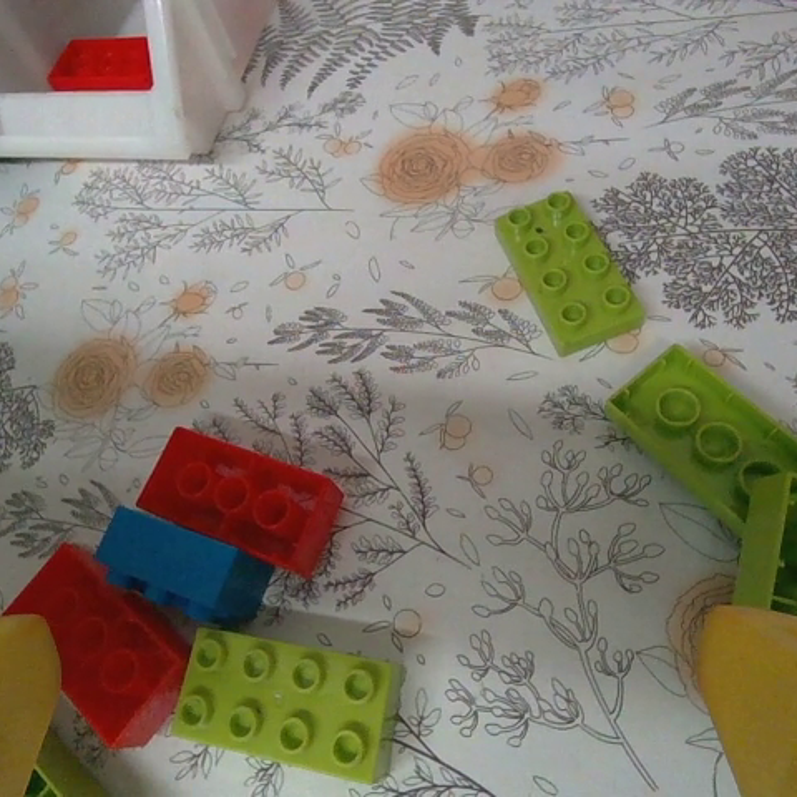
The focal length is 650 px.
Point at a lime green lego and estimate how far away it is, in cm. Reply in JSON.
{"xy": [289, 704], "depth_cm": 18.8}
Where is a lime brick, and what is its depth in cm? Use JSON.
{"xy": [688, 419], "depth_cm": 20.3}
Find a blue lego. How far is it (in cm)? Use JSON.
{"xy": [186, 572], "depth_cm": 20.0}
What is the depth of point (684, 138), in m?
0.263
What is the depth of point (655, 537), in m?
0.201
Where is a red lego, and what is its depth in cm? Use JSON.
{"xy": [216, 488], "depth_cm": 22.1}
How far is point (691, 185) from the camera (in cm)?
25.3
